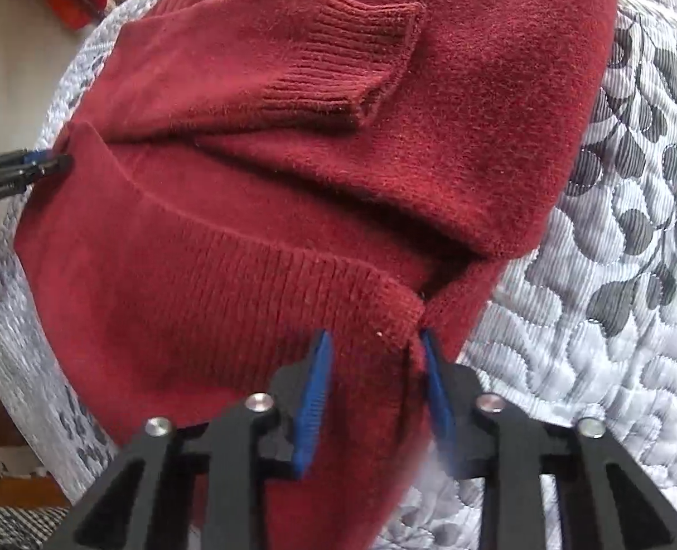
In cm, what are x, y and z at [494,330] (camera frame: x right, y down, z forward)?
(6.4, 2.4, 13.2)

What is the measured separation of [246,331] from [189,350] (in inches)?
1.39

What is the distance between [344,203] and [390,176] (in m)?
0.025

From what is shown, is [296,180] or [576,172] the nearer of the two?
[576,172]

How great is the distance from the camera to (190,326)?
0.142 m

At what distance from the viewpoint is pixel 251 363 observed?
0.134 m

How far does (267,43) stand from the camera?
163mm

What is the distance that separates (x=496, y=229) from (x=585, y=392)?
0.275 ft

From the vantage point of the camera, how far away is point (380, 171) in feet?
0.424

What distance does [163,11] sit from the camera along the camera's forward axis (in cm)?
25.7

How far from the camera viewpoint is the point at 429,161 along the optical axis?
12.2 centimetres

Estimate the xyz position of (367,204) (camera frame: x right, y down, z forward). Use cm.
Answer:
(1.2, -2.8, 13.8)

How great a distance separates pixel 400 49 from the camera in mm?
127

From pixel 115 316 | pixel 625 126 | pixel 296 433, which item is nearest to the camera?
pixel 296 433

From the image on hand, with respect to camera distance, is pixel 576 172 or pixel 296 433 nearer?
pixel 296 433

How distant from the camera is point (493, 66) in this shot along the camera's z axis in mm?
107

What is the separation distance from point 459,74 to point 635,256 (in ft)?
0.351

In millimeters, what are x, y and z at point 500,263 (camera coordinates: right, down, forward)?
(58, -4, 115)

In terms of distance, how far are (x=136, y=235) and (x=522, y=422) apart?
7.57 inches

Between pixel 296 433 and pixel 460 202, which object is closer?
pixel 296 433

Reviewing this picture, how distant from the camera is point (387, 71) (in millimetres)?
130

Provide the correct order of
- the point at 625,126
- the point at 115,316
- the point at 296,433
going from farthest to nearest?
the point at 115,316
the point at 625,126
the point at 296,433

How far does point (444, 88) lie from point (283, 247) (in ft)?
0.300
